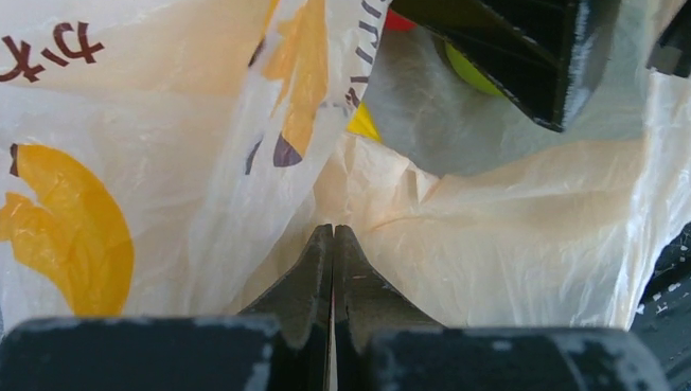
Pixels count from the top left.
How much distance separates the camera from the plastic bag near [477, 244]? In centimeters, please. Approximately 17.0 cm.
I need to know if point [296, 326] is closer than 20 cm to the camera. Yes.
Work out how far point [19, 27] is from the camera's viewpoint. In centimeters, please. It's roughly 14.8 cm from the lens.
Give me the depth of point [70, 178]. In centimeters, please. Roughly 15.1 cm.
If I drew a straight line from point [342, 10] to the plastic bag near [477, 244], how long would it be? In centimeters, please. ~9.5 cm
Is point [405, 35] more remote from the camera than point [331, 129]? Yes.
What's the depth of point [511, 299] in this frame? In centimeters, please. Around 16.8 cm.
